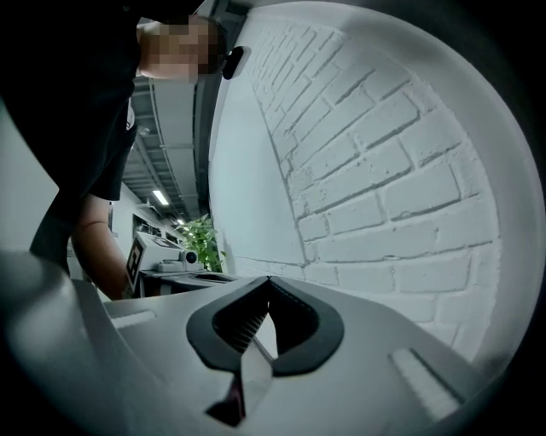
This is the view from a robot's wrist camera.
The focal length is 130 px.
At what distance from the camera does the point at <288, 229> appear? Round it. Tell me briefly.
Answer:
Measured from the camera, the point at <288, 229> is 40 centimeters away.
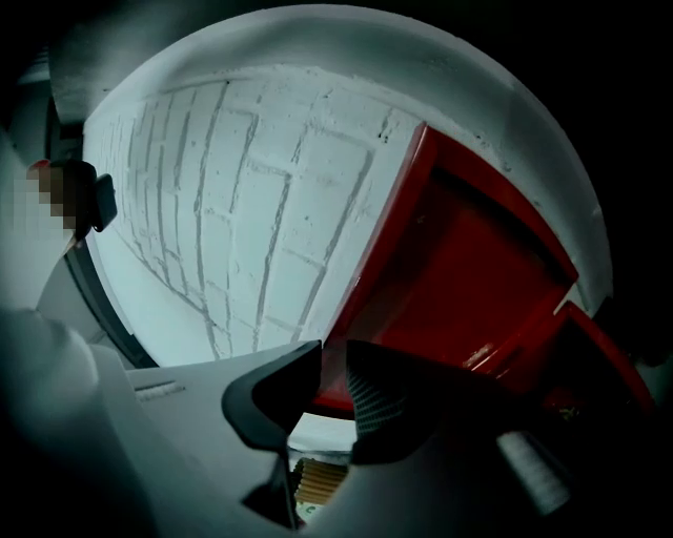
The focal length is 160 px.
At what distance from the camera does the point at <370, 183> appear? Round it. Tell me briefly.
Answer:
Measured from the camera, the point at <370, 183> is 12 centimeters away.
